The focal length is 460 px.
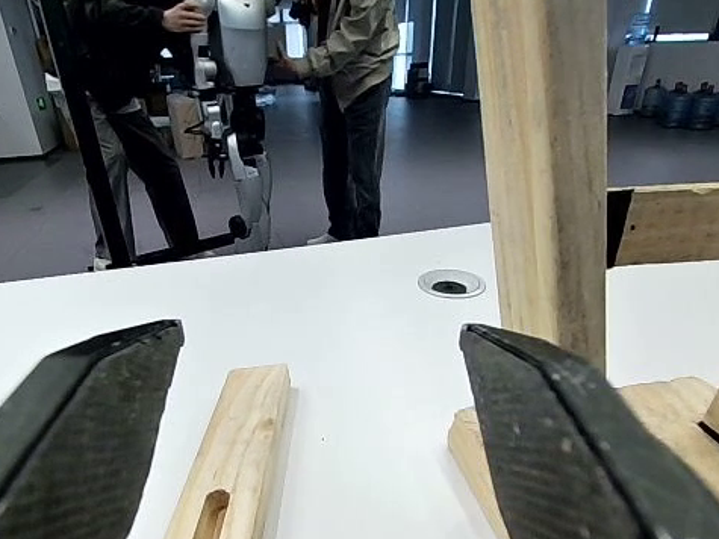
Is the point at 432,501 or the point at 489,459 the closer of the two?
the point at 489,459

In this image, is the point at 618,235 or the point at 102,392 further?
the point at 618,235

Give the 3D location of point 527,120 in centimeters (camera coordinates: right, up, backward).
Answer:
(4.5, 4.0, -13.2)

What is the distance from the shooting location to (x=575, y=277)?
5.58 inches

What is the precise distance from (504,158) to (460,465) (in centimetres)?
15.0

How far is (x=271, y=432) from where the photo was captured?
21.8cm

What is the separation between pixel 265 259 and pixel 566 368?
42.3cm

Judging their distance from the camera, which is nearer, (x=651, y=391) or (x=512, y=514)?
(x=512, y=514)

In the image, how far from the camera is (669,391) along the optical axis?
0.247 meters

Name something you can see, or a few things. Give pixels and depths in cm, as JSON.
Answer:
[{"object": "loose slotted leg", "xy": [217, 507], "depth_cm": 18.5}]

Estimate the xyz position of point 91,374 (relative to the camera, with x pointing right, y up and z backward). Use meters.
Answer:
(-0.039, -0.015, -0.064)

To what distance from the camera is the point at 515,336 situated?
0.278 feet

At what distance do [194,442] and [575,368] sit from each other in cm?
22.4

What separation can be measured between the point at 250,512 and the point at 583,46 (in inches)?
7.50

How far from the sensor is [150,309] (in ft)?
1.234

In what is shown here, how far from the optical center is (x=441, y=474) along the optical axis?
0.221 meters

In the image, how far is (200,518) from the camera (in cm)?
17.4

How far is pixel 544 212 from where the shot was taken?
136 mm
